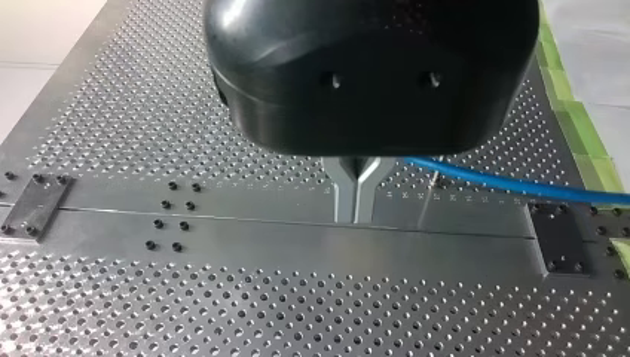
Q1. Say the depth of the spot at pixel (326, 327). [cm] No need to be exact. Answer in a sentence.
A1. The spot at pixel (326, 327) is at a depth of 46cm.

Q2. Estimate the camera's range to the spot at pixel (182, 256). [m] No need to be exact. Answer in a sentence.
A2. Along the camera's viewing axis, the spot at pixel (182, 256) is 0.51m out.

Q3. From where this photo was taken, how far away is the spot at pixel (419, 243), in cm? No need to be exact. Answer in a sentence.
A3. Along the camera's viewing axis, the spot at pixel (419, 243) is 53cm out.

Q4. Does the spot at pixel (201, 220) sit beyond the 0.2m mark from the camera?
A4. Yep

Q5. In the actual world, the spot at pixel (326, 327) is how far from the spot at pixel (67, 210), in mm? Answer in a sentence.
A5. The distance separating the spot at pixel (326, 327) and the spot at pixel (67, 210) is roughly 346mm.

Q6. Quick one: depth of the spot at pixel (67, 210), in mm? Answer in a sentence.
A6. The spot at pixel (67, 210) appears at a camera distance of 551mm.

